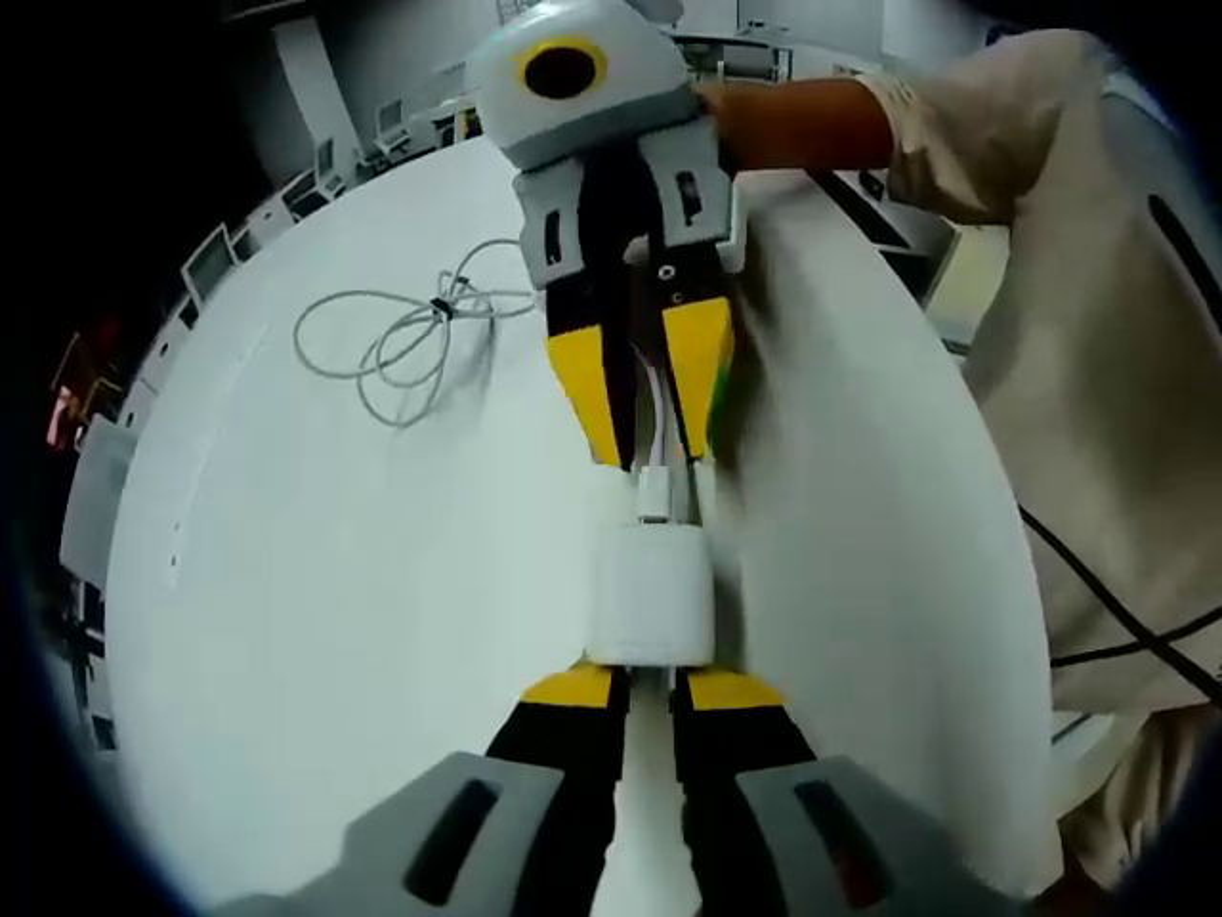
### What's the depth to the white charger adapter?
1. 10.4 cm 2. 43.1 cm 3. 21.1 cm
1

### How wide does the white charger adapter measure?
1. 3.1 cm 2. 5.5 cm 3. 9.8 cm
1

